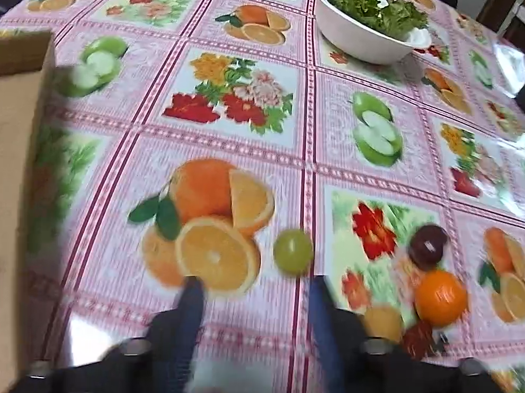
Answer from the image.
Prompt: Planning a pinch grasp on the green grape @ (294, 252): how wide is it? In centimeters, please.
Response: 2.3cm

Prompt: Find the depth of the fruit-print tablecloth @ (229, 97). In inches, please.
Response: 9.6in

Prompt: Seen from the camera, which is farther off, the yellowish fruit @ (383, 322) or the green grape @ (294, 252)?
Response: The green grape

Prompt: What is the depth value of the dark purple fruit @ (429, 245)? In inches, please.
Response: 7.3in

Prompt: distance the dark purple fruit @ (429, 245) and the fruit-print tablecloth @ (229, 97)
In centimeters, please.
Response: 18.0cm

